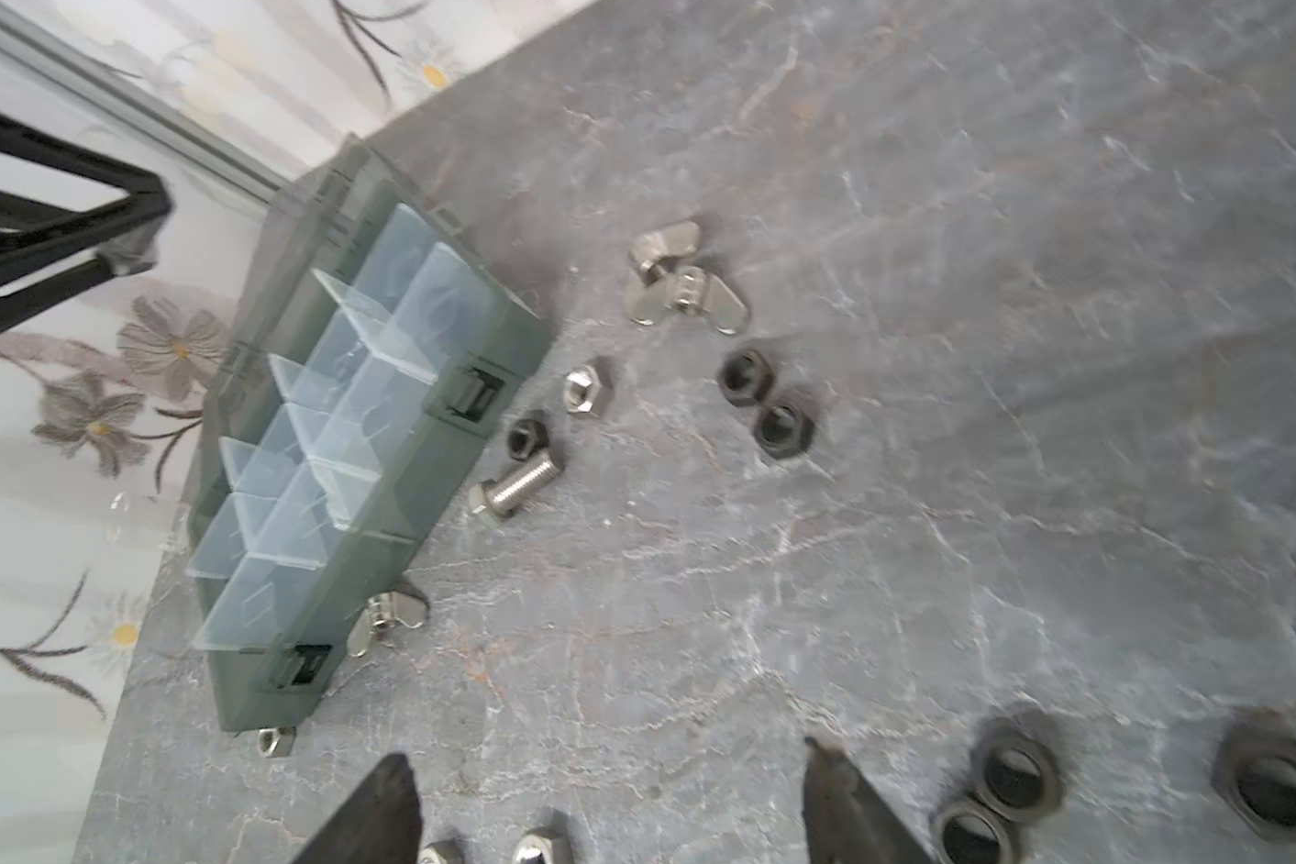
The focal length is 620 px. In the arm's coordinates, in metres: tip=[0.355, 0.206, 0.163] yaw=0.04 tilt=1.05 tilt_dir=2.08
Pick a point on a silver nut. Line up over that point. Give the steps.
Silver nut: at (441, 859)
Going straight down, the gripper lands at: (891, 755)
Offset right in the picture ≈ -0.206 m
Offset up in the picture ≈ -0.044 m
Picture right, in the arm's axes = (cos(yaw), sin(yaw)) = (cos(0.04), sin(0.04)) = (0.999, 0.040)
Picture up, in the arm's axes = (-sin(yaw), cos(yaw)) = (-0.040, 0.999)
Move = offset right × picture right + offset up × picture up = -0.206 × (0.999, 0.040) + (-0.044) × (-0.040, 0.999) = (-0.204, -0.052) m
New position = tip + move = (0.355, 0.206) + (-0.204, -0.052) = (0.151, 0.154) m
Distance to move = √((-0.204)² + (-0.052)²) = 0.211 m
Lined up to begin with (within 0.02 m)? 0.211 ≥ 0.02, so no
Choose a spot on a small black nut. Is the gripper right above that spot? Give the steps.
Small black nut: at (1273, 780)
Going straight down, the gripper lands at: (891, 755)
Offset right in the picture ≈ 0.088 m
Offset up in the picture ≈ -0.005 m
Picture right, in the arm's axes = (cos(yaw), sin(yaw)) = (cos(0.04), sin(0.04)) = (0.999, 0.040)
Picture up, in the arm's axes = (-sin(yaw), cos(yaw)) = (-0.040, 0.999)
Move = offset right × picture right + offset up × picture up = 0.088 × (0.999, 0.040) + (-0.005) × (-0.040, 0.999) = (0.088, -0.001) m
New position = tip + move = (0.355, 0.206) + (0.088, -0.001) = (0.443, 0.205) m
Distance to move = √(0.088² + (-0.001)²) = 0.088 m
Lined up (within 0.02 m)? 0.088 ≥ 0.02, so no
